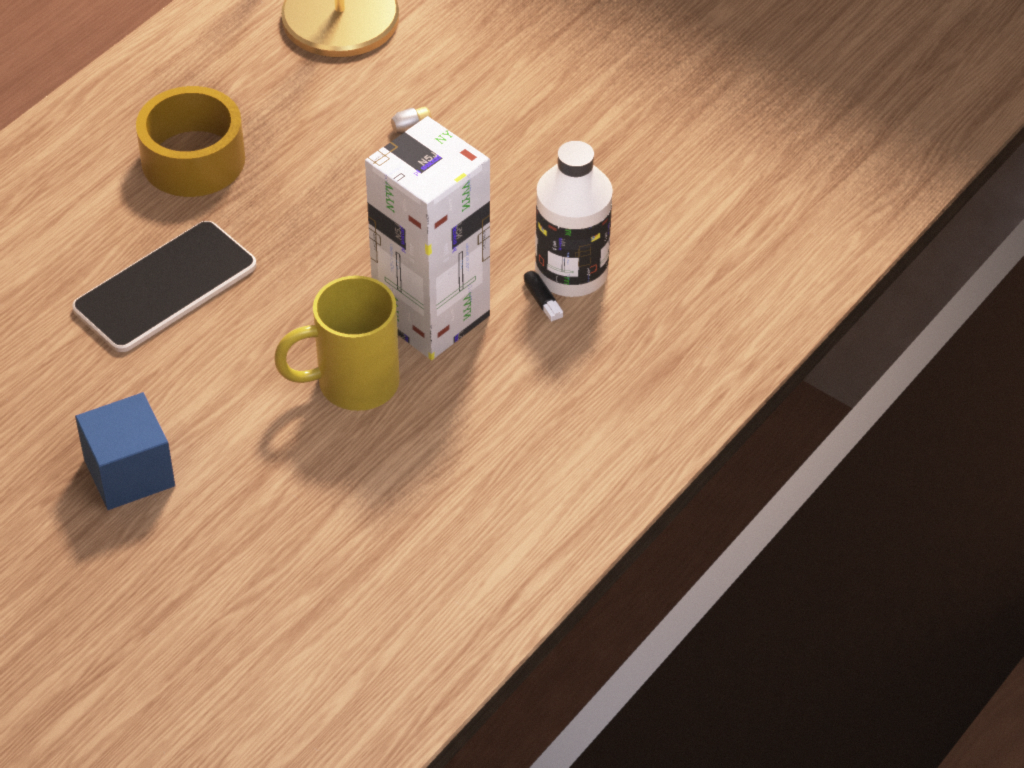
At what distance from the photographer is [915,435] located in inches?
74.10

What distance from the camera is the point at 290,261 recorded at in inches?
84.04

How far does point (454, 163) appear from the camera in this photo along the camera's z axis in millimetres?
1945

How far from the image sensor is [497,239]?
215.3cm

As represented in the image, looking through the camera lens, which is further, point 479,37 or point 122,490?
point 479,37

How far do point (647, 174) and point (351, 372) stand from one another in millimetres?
381

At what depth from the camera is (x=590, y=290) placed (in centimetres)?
211.0

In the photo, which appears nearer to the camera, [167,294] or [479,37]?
[167,294]

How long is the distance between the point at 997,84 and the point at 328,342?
727 millimetres

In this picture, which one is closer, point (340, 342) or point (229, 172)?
point (340, 342)

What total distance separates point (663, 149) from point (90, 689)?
29.34 inches

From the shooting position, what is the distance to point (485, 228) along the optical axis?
200.6 centimetres

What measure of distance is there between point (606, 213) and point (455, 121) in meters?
0.258

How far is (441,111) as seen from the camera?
88.93 inches

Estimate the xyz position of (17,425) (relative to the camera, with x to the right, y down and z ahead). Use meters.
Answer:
(-0.409, 0.034, 2.013)

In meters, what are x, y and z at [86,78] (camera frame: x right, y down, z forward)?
(-0.400, -0.287, 2.285)

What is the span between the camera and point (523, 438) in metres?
2.007
